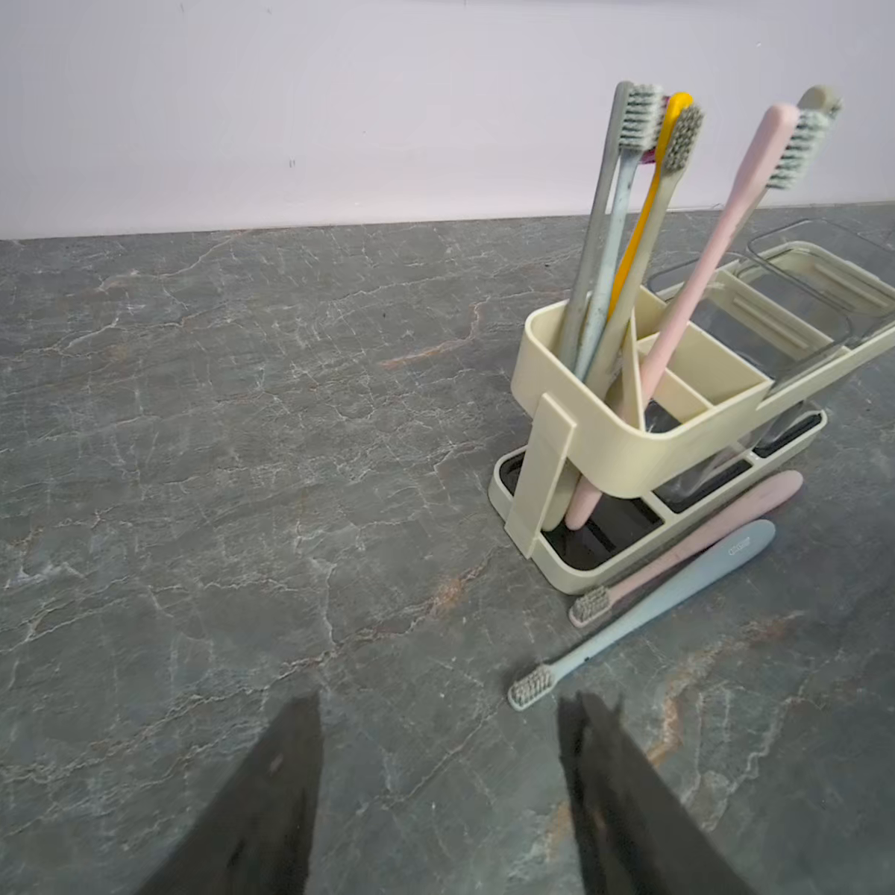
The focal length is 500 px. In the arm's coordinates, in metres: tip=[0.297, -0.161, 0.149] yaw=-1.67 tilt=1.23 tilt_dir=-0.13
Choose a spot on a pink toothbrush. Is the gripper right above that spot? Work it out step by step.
Pink toothbrush: at (777, 489)
Where the gripper would land: (405, 839)
Offset right in the picture ≈ 0.221 m
Offset up in the picture ≈ 0.162 m
Picture right, in the arm's axes = (cos(yaw), sin(yaw)) = (cos(-1.67), sin(-1.67)) = (-0.099, -0.995)
Picture up, in the arm's axes = (-sin(yaw), cos(yaw)) = (0.995, -0.099)
Move = offset right · picture right + offset up · picture up = 0.221 · (-0.099, -0.995) + 0.162 · (0.995, -0.099) = (0.139, -0.236) m
Target = tip + move = (0.297, -0.161) + (0.139, -0.236) = (0.436, -0.397) m
Length of the move = √(0.139² + (-0.236)²) = 0.274 m
Lined up (within 0.02 m)? 0.274 ≥ 0.02, so no
